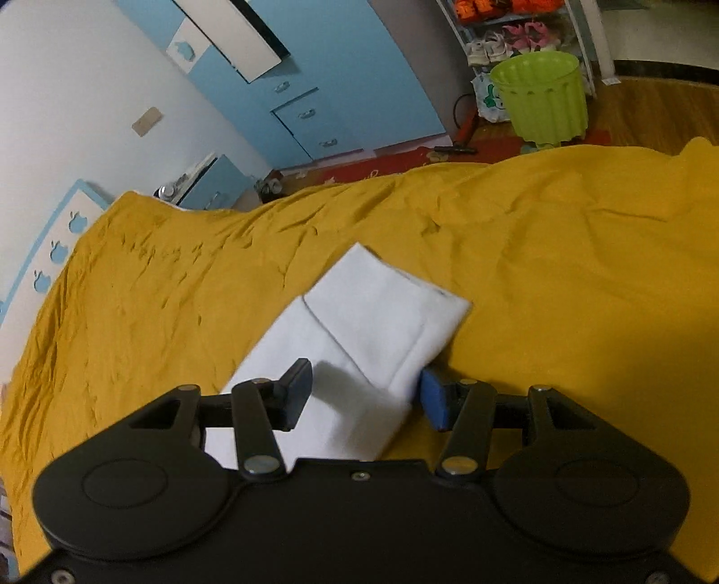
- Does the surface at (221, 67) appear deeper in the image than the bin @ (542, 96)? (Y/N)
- Y
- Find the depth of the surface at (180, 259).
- Estimated at 19.7 inches.
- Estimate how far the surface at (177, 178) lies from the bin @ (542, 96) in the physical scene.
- Estimated: 61.5 inches.
